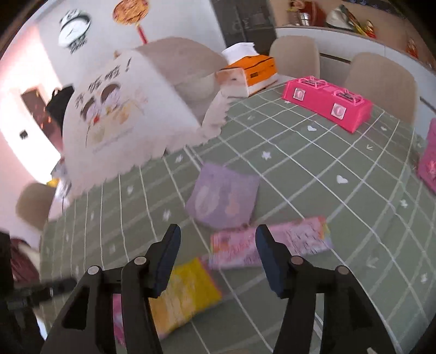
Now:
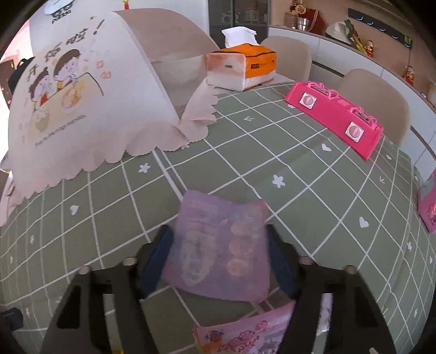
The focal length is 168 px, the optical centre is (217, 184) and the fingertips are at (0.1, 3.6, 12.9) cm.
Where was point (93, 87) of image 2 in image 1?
[135, 109]
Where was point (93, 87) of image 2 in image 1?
[136, 109]
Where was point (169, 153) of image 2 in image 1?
[194, 148]
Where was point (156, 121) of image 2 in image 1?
[184, 128]
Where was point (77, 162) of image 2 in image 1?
[130, 160]
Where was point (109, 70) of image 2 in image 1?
[145, 97]
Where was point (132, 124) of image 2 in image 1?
[168, 131]
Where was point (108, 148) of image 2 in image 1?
[153, 149]
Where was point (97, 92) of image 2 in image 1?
[139, 112]
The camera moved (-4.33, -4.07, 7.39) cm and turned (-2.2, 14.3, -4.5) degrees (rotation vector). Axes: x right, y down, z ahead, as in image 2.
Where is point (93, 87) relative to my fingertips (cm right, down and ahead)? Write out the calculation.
Match in image 1: (135, 109)
Lens distortion: too large to triangulate
Estimated depth ≈ 14.2 cm
Right of the camera ≈ -15.8 cm
Down from the camera ≈ -12.4 cm
From the fingertips = (right, down, depth) - fingertips = (-15.8, -12.4, 14.2) - (0.1, 3.6, 12.9) = (-15.9, -16.0, 1.3) cm
If I closed now, would that point be between the fingertips? no
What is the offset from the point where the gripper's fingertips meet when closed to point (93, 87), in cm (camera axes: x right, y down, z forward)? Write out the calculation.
Match in image 1: (136, 109)
Lens distortion: too large to triangulate
Estimated depth ≈ 14.2 cm
Right of the camera ≈ -15.7 cm
Down from the camera ≈ -12.4 cm
From the fingertips = (right, down, depth) - fingertips = (-15.7, -12.4, 14.2) - (0.1, 3.6, 12.9) = (-15.8, -16.0, 1.3) cm
If I closed now, would that point be between the fingertips? no
